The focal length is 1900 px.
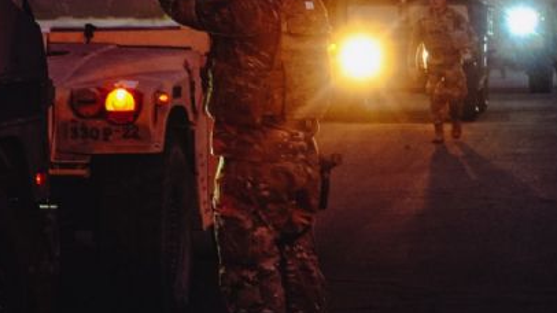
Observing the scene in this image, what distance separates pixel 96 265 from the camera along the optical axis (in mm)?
9271

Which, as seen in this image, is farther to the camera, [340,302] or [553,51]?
[553,51]

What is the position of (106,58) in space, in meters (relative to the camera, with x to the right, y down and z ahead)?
(-0.89, -0.51, 9.82)

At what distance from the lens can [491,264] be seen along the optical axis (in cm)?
1179

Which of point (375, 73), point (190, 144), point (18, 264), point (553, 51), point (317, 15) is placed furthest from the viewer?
point (553, 51)

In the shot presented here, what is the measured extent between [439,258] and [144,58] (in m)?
3.10

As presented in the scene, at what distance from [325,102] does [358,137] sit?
1553 cm

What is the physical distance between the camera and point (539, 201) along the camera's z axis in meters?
15.6

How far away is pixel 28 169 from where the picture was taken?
7033mm

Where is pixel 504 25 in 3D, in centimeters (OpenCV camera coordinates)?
(441, -256, 3714)

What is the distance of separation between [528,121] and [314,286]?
19061 millimetres

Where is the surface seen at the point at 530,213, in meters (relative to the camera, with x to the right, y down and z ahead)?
(1.94, 0.44, 14.65)

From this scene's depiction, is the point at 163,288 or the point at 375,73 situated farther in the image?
the point at 375,73

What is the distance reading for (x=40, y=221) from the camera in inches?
279

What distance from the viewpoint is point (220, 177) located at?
7.98 m

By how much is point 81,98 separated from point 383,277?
9.63ft

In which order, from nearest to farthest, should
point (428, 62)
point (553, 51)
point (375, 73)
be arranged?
point (428, 62), point (375, 73), point (553, 51)

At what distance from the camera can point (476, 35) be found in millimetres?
28677

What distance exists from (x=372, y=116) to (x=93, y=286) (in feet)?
58.1

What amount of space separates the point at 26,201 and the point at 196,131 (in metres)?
3.04

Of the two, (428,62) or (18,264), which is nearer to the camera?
(18,264)

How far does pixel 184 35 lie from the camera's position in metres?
10.8

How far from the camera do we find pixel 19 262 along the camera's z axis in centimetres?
679
